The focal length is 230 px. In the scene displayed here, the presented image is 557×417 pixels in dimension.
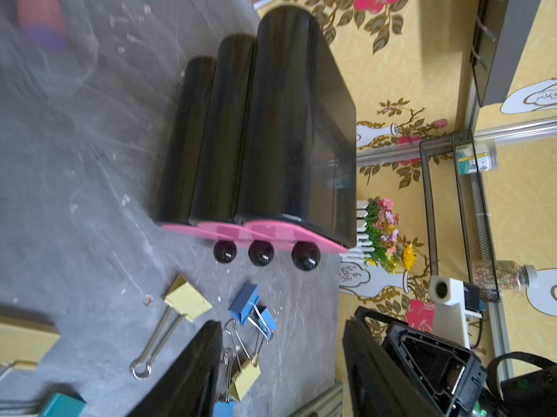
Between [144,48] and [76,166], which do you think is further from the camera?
[144,48]

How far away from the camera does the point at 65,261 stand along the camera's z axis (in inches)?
7.89

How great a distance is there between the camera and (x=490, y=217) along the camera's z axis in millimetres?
682

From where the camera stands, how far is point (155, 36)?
0.277 meters

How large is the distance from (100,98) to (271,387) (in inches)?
19.41

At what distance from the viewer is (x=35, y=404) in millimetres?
184

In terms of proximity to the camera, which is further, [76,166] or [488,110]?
[488,110]

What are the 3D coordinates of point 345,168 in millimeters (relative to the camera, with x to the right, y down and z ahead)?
(79, -45, 275)

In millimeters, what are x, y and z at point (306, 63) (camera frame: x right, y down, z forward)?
(25, -122, 205)

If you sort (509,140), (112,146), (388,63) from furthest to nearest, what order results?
(509,140) > (388,63) > (112,146)

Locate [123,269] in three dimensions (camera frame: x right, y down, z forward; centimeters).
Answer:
(-15.7, 5.7, 23.7)

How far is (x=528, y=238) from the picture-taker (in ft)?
2.067

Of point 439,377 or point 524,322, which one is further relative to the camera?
point 524,322

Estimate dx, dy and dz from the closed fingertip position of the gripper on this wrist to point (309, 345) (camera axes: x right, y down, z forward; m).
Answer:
(0.076, 0.266, 0.482)

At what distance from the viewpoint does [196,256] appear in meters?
0.313

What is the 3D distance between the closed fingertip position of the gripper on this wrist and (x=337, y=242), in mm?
171

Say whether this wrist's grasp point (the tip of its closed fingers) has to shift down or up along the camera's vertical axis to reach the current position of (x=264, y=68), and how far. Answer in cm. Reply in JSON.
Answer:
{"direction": "up", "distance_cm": 16.3}

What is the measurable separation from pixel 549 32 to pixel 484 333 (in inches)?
26.11

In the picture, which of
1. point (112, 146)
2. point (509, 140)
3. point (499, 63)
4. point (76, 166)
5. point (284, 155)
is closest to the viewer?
point (284, 155)

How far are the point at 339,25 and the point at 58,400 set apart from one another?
2.236ft

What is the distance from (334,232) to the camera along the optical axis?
0.749ft

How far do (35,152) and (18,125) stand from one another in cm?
2.1

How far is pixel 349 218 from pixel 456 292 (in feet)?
0.526

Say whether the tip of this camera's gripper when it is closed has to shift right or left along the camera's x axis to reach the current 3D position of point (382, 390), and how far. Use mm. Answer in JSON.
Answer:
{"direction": "right", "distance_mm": 28}

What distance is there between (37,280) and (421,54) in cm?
74.6

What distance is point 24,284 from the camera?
18.0 centimetres

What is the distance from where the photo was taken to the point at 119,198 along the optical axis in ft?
0.779
